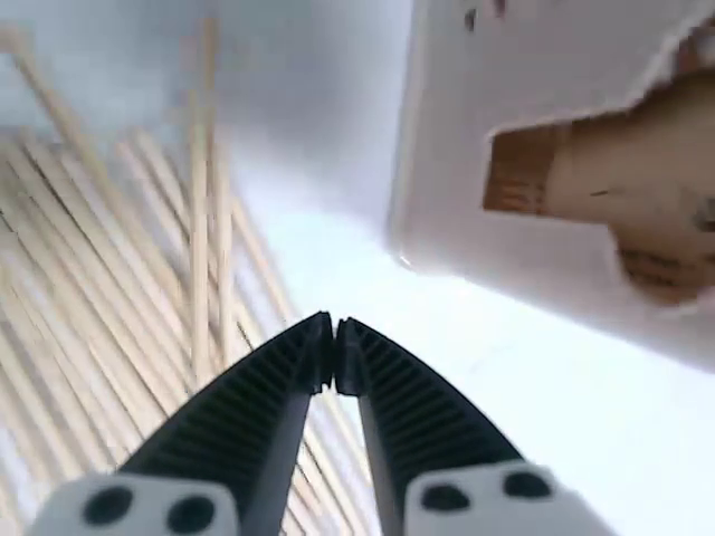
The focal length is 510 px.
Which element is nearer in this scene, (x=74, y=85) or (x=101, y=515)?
(x=101, y=515)

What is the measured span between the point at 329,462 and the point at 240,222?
0.11 meters

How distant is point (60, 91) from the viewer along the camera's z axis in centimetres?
16.4

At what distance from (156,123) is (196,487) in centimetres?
13.5

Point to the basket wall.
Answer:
(526, 78)

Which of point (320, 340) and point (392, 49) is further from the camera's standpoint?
point (392, 49)

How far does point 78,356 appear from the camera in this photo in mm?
175

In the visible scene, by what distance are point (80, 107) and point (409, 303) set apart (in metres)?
0.14

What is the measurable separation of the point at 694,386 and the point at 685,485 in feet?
0.20

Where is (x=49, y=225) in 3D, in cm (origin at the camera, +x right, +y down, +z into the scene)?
(-9.8, -1.2, 16.6)

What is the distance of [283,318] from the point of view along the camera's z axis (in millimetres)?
199

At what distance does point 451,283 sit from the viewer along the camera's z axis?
0.22 m

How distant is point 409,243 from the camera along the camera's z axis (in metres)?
0.20

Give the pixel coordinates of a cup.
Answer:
(627, 179)

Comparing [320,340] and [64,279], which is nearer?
[320,340]

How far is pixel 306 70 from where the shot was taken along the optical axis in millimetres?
192

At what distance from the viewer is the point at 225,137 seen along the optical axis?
18.4cm

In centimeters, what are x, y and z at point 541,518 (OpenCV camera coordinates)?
(2.7, 3.6, 7.1)

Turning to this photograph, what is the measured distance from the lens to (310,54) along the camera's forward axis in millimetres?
192

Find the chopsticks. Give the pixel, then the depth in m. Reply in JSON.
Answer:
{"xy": [101, 290], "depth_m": 0.174}
